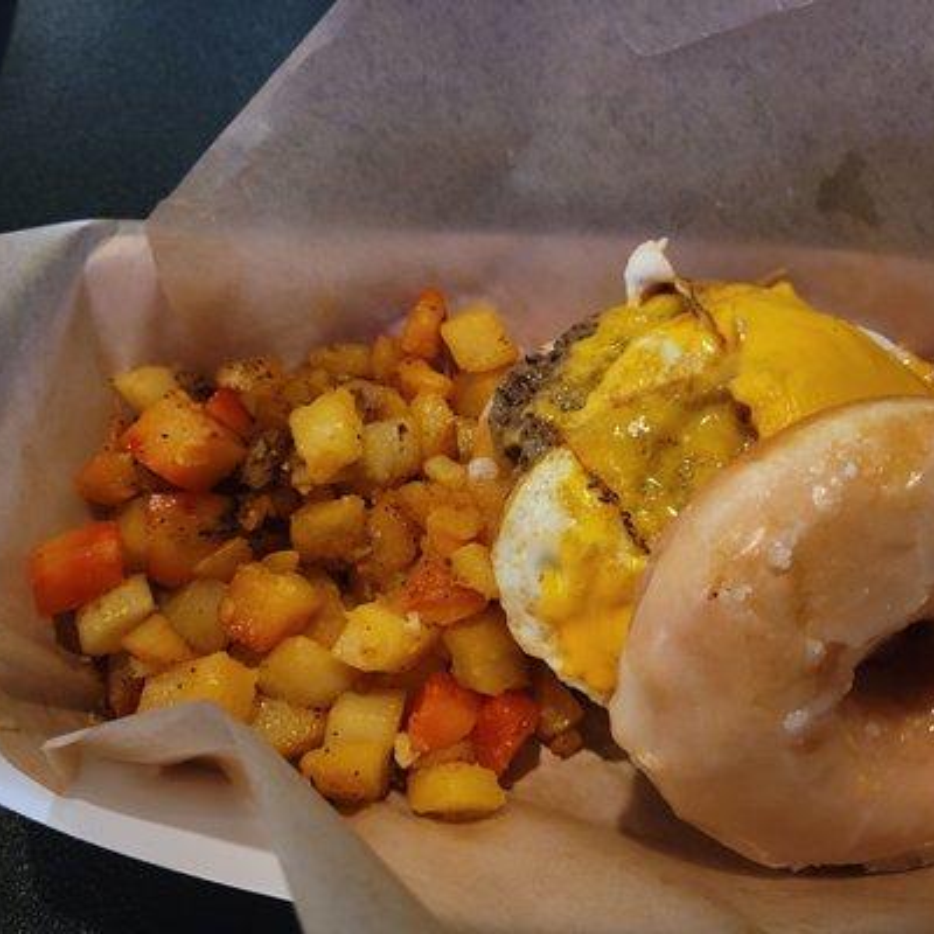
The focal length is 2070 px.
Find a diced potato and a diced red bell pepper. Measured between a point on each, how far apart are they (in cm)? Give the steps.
Diced potato: at (183, 444), depth ≈ 38.2 cm
Diced red bell pepper: at (75, 568), depth ≈ 37.8 cm
Offset in the image plane ≈ 3.0 cm
Depth offset = 38.2 − 37.8 = 0.4 cm
Straight-line distance = √(offset in the image plane² + depth offset²) = √(3.0² + 0.4²) = 3.0 cm
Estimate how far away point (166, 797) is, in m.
0.35
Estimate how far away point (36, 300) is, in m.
0.38
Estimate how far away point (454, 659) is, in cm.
37.0
